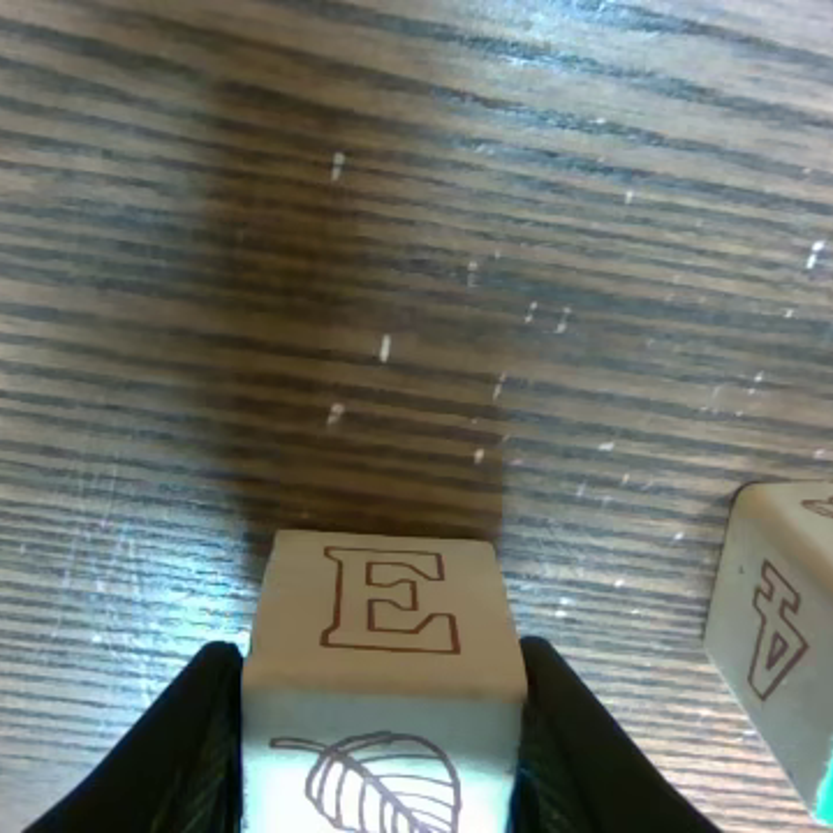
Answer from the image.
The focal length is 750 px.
The left-right offset of the leaf drawing seen at (382, 785) with respect to the end effector is 0.004 m right.
The range from the camera to the leaf drawing seen at (382, 785) is 0.082 m.
